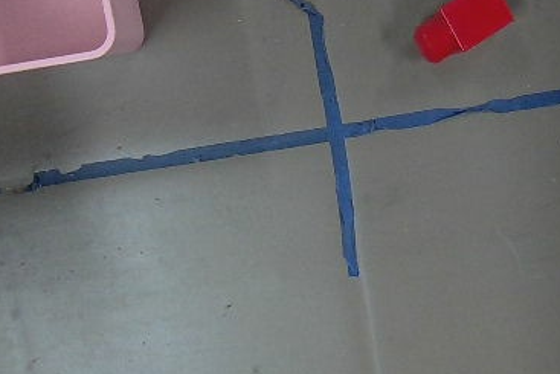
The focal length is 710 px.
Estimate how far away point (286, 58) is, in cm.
47.1
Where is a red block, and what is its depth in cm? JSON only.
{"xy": [466, 17], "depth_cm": 43.7}
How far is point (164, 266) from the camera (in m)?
0.499
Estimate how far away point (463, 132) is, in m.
0.483
